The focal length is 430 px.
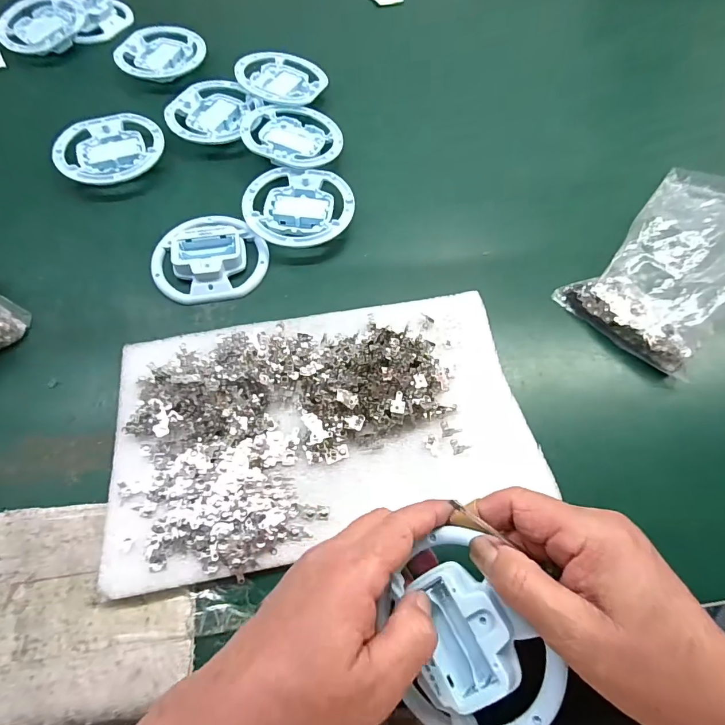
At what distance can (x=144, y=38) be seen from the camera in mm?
550

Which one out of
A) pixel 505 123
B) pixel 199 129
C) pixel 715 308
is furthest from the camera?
pixel 505 123

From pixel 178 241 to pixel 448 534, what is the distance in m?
0.338

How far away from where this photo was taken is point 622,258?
387mm

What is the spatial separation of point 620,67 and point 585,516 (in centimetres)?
76.7

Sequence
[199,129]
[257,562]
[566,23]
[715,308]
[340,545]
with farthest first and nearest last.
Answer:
[566,23] → [199,129] → [715,308] → [257,562] → [340,545]

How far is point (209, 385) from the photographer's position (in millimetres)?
322

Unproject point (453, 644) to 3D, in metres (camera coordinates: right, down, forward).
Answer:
(0.048, 0.150, 0.226)

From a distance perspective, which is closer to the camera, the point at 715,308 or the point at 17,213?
the point at 715,308

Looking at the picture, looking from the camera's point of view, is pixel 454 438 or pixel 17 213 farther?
pixel 17 213

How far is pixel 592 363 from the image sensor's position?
376 millimetres

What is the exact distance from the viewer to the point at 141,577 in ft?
0.877

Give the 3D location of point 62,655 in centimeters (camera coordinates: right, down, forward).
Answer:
(-18.0, 17.6, 25.6)

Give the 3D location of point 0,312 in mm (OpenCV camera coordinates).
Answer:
(-298, -41, 352)

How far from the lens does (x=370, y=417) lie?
0.320 m

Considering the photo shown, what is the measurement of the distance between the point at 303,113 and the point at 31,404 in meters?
0.404

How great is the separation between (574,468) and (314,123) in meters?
0.448

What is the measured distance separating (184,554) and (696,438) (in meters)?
0.404

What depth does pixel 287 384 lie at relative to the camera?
13.10 inches

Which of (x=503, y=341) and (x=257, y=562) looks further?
(x=503, y=341)

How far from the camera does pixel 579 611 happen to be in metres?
0.190

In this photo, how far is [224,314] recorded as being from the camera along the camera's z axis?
0.377 meters

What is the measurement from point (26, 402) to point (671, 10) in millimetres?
1088
